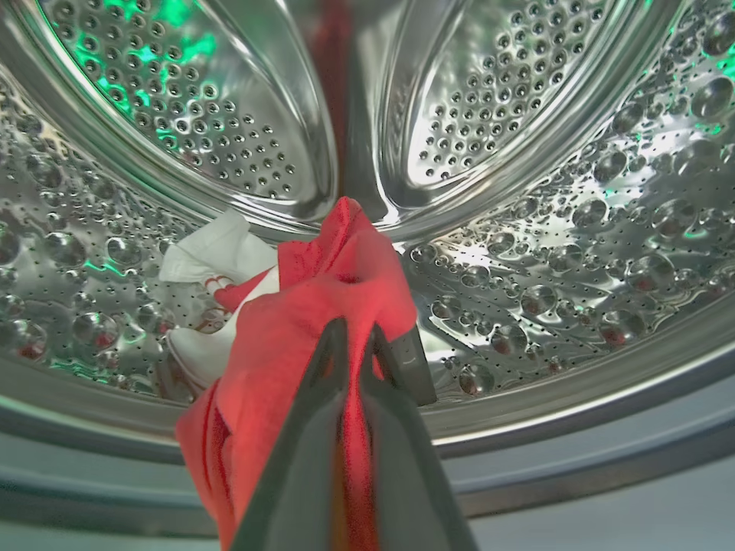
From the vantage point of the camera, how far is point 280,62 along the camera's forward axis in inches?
10.49

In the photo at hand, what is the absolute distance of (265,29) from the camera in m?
0.249

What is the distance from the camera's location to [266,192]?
0.339m

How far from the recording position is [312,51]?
25.9 centimetres

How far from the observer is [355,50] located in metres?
0.257

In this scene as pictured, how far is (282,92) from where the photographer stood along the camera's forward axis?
11.17 inches

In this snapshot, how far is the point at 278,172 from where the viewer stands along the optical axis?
33.1cm

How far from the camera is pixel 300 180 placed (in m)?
0.334

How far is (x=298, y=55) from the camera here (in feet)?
0.859
